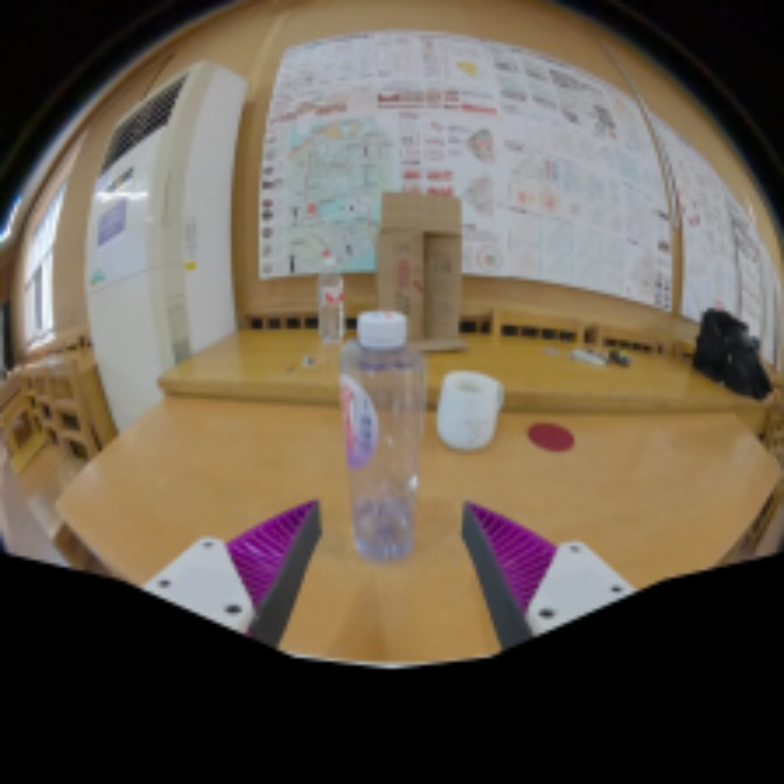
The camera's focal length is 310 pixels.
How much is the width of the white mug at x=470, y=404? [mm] Something like 88 mm.
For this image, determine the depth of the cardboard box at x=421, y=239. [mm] That's 693 mm.
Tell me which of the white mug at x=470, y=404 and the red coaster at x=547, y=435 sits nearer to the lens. The white mug, by the look of it.
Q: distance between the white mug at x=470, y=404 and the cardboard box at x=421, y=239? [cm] Roughly 48.5 cm in a straight line.
